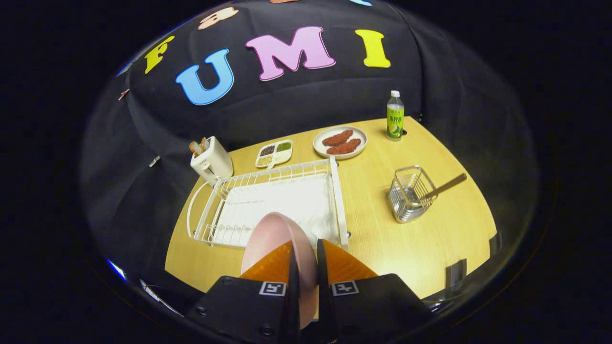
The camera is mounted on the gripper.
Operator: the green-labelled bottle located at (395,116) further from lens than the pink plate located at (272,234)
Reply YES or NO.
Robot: YES
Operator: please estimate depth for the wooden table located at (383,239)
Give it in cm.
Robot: About 28.4 centimeters
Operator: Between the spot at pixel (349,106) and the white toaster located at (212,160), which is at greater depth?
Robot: The spot at pixel (349,106)
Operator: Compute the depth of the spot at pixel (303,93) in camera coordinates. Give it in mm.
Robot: About 606 millimeters
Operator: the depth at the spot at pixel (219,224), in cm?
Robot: About 42.4 centimeters
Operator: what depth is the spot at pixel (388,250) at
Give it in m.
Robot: About 0.262 meters
